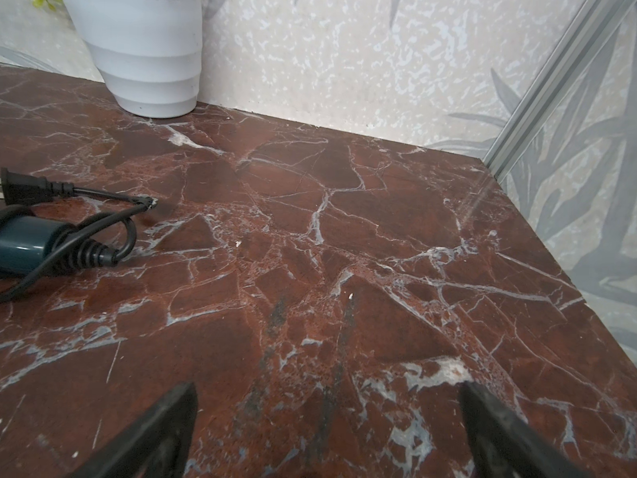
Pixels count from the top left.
(1) Along the hand's up/down axis, how far is the plug from the gripper's pointing line?
Solution: Up by 30 millimetres.
(2) Along the hand's up/down axis, how far is the flower pot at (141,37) from the gripper's pointing line?
Solution: Up by 137 millimetres.
(3) Must the end effector translate rightward to align with the plug?
Solution: No.
